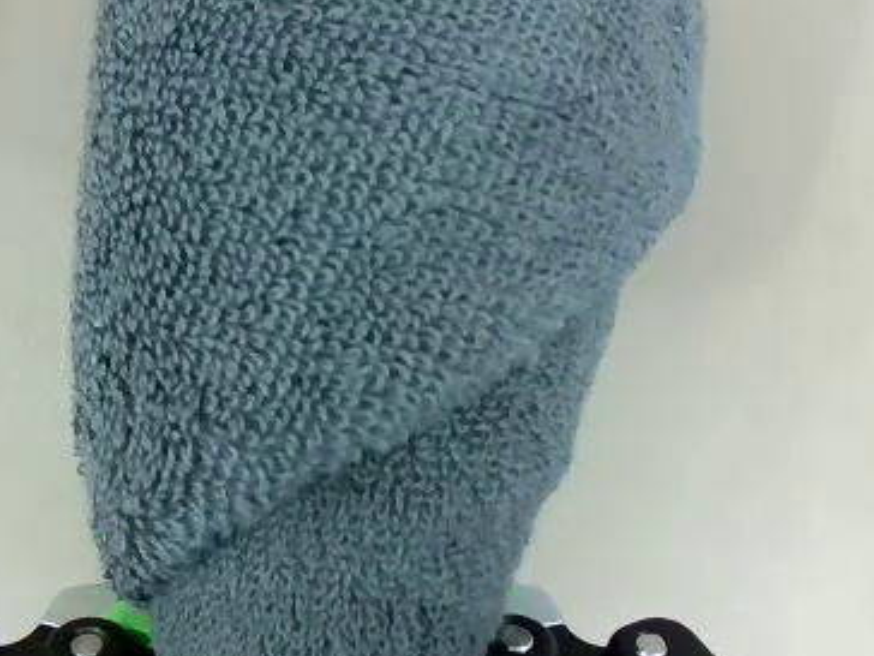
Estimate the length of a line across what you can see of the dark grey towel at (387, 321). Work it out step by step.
True span ~ 6.0 cm
Endpoints: (72, 291), (605, 342)
Span in pixels = sqrt((605 - 72)**2 + (342 - 291)**2) = 535 px
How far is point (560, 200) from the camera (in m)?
0.085
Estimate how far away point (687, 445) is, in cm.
17.0
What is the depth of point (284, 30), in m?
0.081
